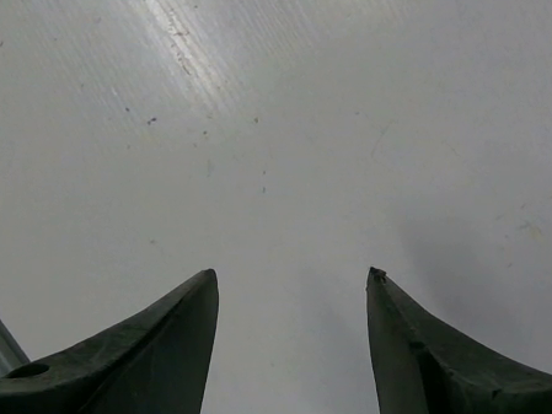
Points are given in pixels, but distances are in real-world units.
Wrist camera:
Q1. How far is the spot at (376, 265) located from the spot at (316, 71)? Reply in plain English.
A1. Measured point to point, the spot at (376, 265) and the spot at (316, 71) are 114 millimetres apart.

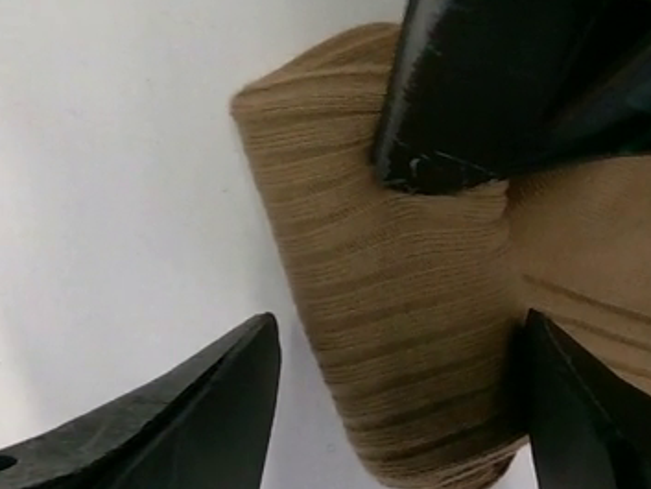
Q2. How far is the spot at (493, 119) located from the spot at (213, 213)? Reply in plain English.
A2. Measured point to point, the spot at (493, 119) and the spot at (213, 213) are 79 millimetres apart.

